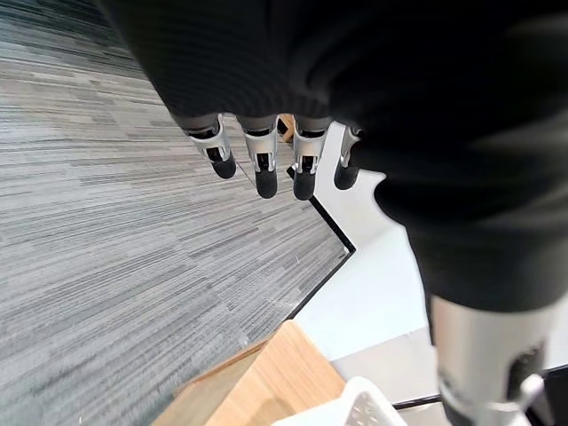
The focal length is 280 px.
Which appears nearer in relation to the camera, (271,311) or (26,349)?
(26,349)

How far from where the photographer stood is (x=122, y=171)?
88.1cm

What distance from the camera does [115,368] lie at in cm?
59.4

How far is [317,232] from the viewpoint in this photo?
1417 mm

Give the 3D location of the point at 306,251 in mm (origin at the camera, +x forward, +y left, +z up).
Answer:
(1261, -75, -102)

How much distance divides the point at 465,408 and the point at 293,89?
0.265ft

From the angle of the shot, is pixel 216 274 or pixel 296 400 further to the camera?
pixel 216 274

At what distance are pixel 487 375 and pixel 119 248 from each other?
0.848 m

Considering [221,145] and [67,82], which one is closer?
[221,145]

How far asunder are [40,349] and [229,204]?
70.2 centimetres

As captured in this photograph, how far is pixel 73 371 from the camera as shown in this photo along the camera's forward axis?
1.797ft

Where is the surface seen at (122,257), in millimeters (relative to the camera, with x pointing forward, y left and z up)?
(738, 442, -75)

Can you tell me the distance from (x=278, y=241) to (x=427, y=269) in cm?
111.5

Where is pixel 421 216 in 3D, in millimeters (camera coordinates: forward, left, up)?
(54, -25, 3)

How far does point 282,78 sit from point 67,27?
1.505 m

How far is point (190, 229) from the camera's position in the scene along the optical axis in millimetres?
921

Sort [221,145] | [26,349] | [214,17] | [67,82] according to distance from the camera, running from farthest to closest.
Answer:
1. [67,82]
2. [26,349]
3. [221,145]
4. [214,17]

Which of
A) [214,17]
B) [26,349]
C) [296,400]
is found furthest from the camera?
[26,349]

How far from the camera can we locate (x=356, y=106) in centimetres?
5.1

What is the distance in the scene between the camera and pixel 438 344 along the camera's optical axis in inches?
2.61

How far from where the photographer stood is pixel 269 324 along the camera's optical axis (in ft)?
2.993

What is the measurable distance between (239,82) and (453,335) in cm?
7.2

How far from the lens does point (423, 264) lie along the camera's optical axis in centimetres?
6.2
